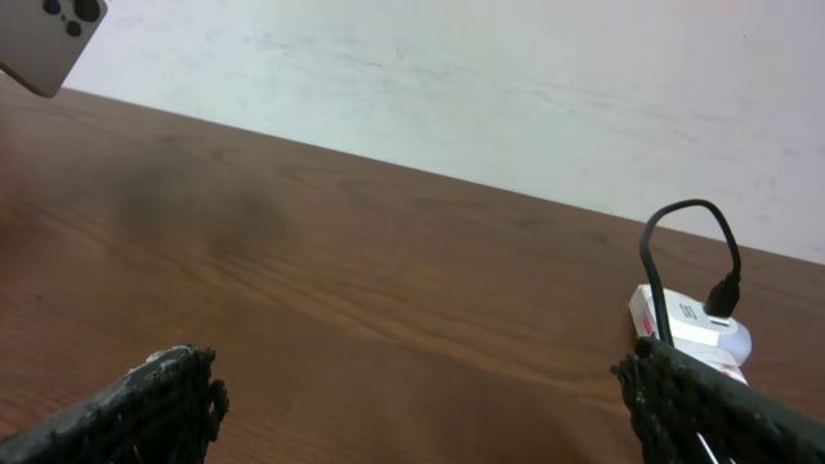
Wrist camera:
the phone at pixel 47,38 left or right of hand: left
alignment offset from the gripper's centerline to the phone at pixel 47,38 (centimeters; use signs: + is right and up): [-22, 7]
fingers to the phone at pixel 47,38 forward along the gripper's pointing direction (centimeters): 20
